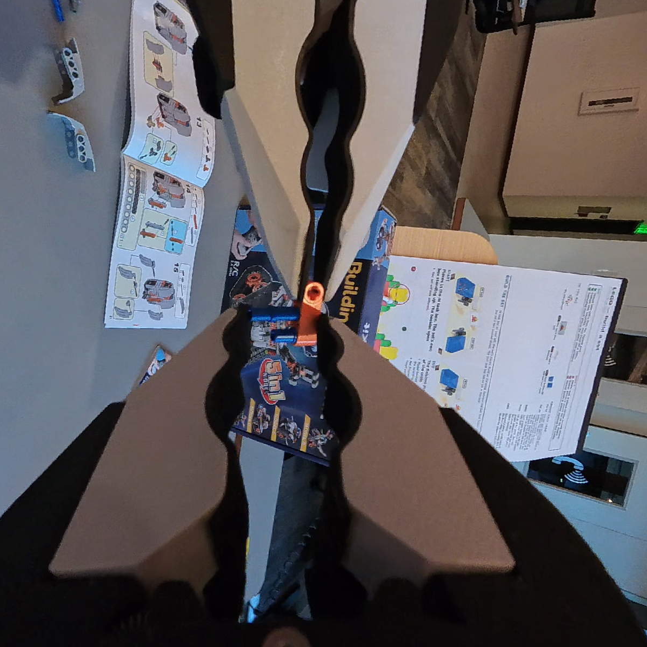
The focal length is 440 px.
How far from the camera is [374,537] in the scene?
0.066 metres

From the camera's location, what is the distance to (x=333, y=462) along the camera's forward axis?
79 mm

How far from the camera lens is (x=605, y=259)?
4.244m

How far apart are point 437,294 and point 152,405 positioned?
22.95 inches

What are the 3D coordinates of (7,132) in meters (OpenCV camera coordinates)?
(-0.268, -0.158, 0.362)

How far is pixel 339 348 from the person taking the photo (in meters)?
0.114

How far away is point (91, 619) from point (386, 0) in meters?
0.171

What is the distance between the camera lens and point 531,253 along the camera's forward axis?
4.501m

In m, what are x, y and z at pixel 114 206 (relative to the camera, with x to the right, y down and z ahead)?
(-0.225, -0.121, 0.460)

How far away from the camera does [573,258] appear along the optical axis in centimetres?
434.8

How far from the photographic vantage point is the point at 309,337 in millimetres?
148

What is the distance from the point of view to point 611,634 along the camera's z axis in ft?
0.182

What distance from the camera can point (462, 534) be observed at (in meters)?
0.067

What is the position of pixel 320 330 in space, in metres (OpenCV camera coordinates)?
(-0.002, 0.003, 0.129)
